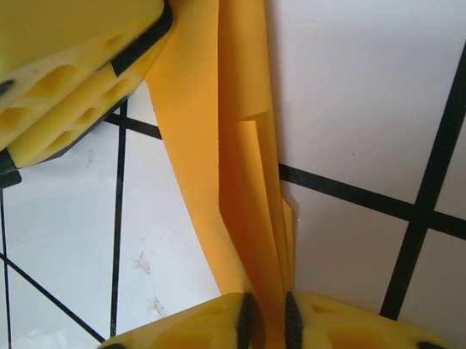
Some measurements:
Question: How far away along the pointing direction is the orange-yellow paper sheet @ (208, 79) from the gripper fingertips?
Answer: 0.02 metres.

Question: Going by the picture from the wrist, should the gripper shift up or shift down to point at the orange-yellow paper sheet @ (208, 79)?
Answer: Up.

